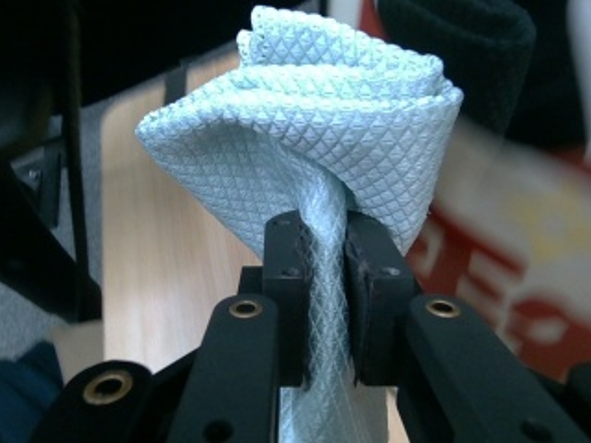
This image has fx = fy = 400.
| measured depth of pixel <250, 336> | 6.3 cm |
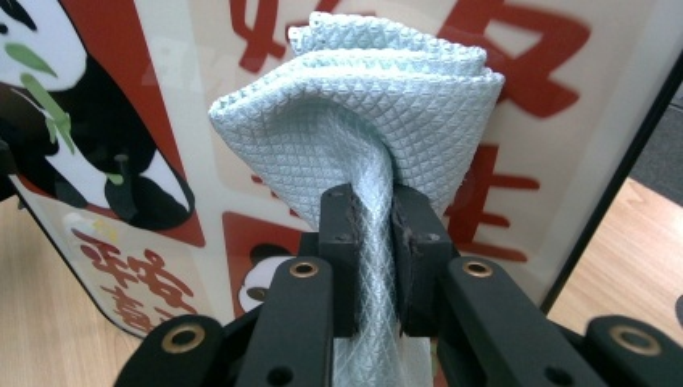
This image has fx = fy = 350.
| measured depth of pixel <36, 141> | 18.1 cm |
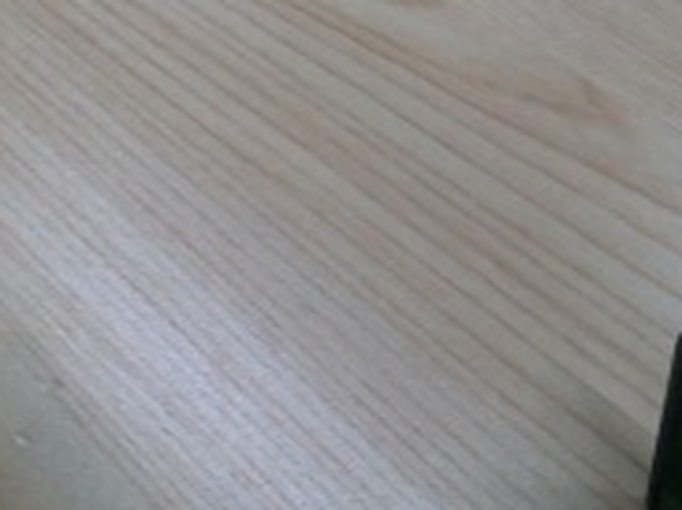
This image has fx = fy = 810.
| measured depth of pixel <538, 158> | 12.9 cm |
